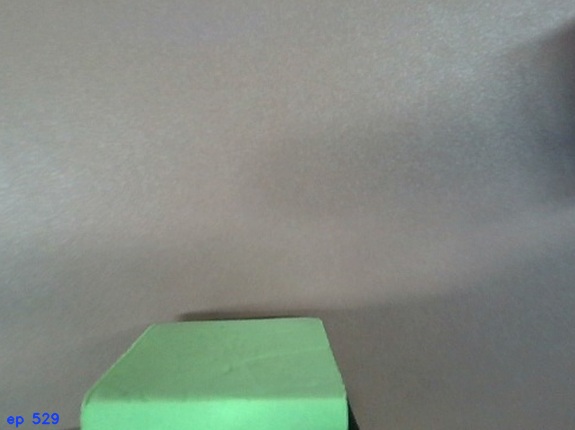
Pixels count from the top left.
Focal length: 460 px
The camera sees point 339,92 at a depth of 15.9 cm.
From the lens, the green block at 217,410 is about 9.8 cm away.
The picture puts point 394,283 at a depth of 16.5 cm.
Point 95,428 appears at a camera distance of 9.8 cm.
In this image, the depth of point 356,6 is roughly 15.7 cm.
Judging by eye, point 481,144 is 16.1 cm from the camera.
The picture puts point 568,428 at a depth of 17.1 cm.
